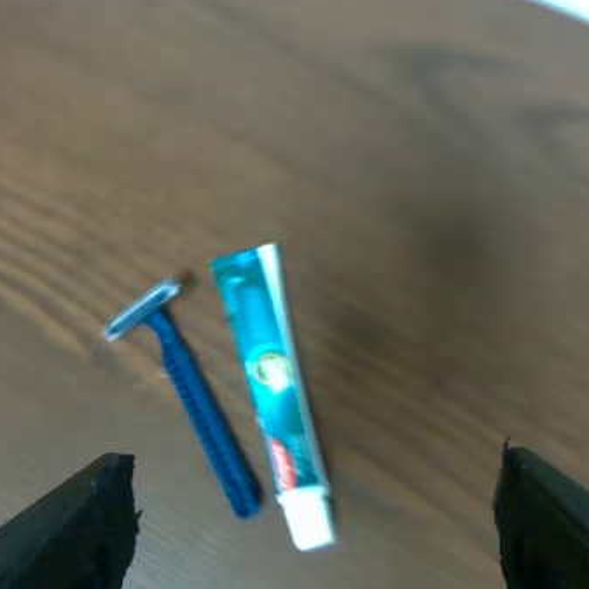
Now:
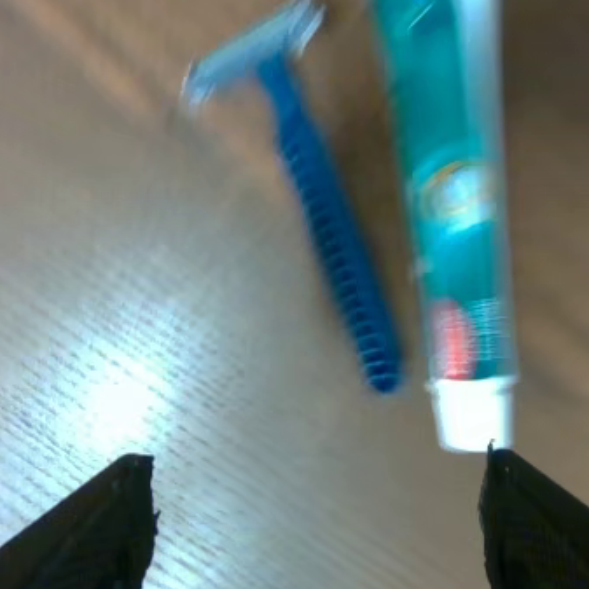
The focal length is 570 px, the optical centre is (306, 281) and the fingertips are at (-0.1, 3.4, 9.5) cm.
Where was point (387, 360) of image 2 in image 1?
[245, 495]
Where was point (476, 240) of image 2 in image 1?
[287, 398]
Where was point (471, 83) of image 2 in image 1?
[273, 310]
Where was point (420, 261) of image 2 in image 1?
[257, 418]
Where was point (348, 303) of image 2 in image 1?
[213, 455]
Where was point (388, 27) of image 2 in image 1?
[223, 288]
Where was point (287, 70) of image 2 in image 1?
[163, 316]
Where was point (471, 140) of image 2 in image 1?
[279, 343]
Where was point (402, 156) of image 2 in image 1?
[239, 356]
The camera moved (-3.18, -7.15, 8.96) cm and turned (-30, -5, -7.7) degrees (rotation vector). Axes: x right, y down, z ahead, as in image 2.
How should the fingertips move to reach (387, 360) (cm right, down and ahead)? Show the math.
Match in image 1: (245, 495)
Lens distortion: small
With the camera's turn undone = (245, 495) rotated by (30, 5, 7.7) degrees = (291, 181)
Parallax in y = 181 - 360 = -179 px
Pixels from centre = 181 - 281 = -100 px
Depth = (focal length * move down - pixels from centre * move ahead) / parallax = (570 * (-7.15) - (-100) * 8.96) / (-179) = (-4075.5 - (-896)) / (-179) = -3179.5 / (-179) = 17.8 cm
Right of the camera = (x - centre x) * depth / focal length = (387 - 306) * 17.8 / 570 = 2.5 cm
Down from the camera = (y - centre y) * depth / focal length = (360 - 281) * 17.8 / 570 = 2.5 cm
Offset = (right, down, depth) - fingertips = (2.5, 2.5, 17.8) - (-0.1, 3.4, 9.5) = (2.6, -0.9, 8.3) cm
Between the fingers? no
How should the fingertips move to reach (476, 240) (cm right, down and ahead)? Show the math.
Match in image 1: (287, 398)
Lens distortion: small
With the camera's turn undone = (287, 398) rotated by (30, 5, 7.7) degrees = (343, 92)
Parallax in y = 92 - 240 = -148 px
Pixels from centre = 92 - 281 = -189 px
Depth = (focal length * move down - pixels from centre * move ahead) / parallax = (570 * (-7.15) - (-189) * 8.96) / (-148) = (-4075.5 - (-1693.44)) / (-148) = -2382.06 / (-148) = 16.1 cm
Right of the camera = (x - centre x) * depth / focal length = (476 - 306) * 16.1 / 570 = 4.8 cm
Down from the camera = (y - centre y) * depth / focal length = (240 - 281) * 16.1 / 570 = -1.2 cm
Offset = (right, down, depth) - fingertips = (4.8, -1.2, 16.1) - (-0.1, 3.4, 9.5) = (4.9, -4.6, 6.6) cm
Between the fingers? no
